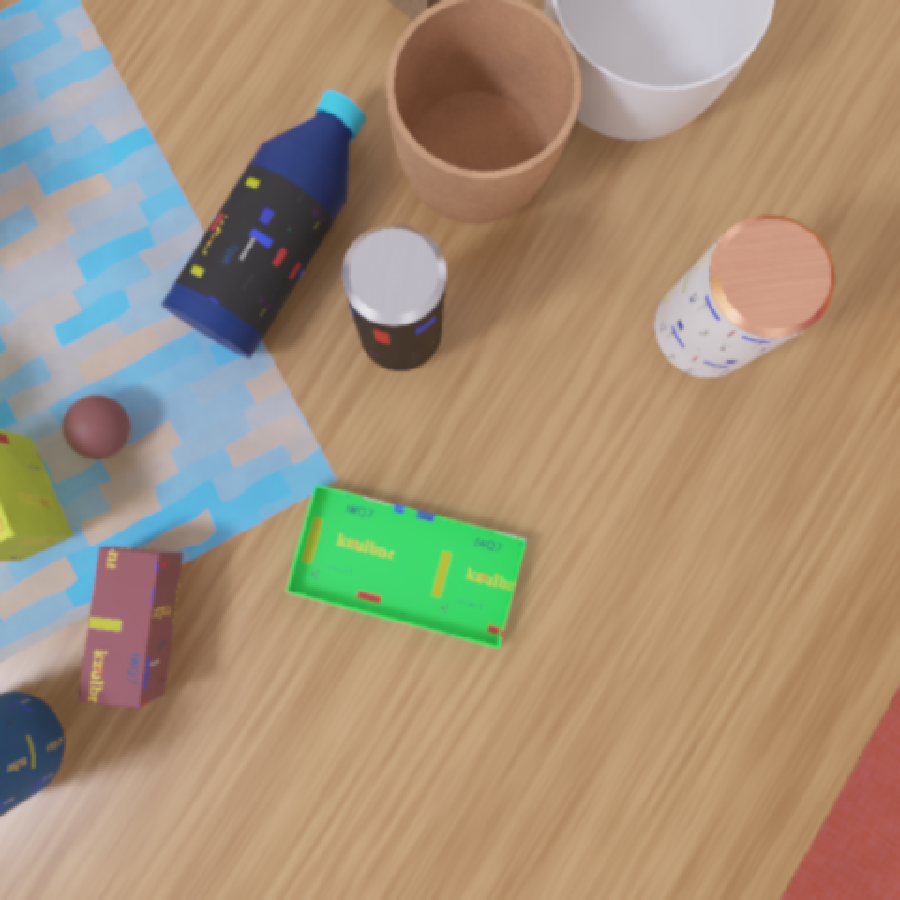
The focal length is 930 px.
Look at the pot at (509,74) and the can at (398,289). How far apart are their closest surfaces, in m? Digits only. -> 0.048
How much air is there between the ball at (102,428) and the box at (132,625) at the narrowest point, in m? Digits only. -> 0.055
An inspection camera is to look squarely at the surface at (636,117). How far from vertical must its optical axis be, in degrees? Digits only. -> 87
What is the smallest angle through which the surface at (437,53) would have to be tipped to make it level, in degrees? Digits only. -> 86
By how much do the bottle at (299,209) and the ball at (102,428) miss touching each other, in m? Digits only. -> 0.064
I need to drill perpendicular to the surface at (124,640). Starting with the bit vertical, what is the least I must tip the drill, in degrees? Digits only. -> 0
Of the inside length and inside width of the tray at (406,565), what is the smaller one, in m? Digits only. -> 0.066
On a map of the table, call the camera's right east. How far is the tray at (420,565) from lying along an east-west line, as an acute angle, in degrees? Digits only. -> 14
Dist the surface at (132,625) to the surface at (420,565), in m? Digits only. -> 0.175
